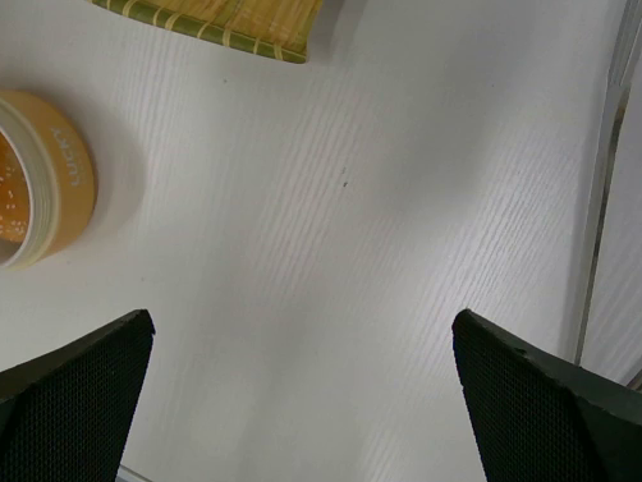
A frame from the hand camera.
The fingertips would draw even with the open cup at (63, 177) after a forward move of 15.0 cm.
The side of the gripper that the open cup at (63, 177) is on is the left.
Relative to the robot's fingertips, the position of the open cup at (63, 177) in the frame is higher.
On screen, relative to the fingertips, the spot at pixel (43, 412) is lower.
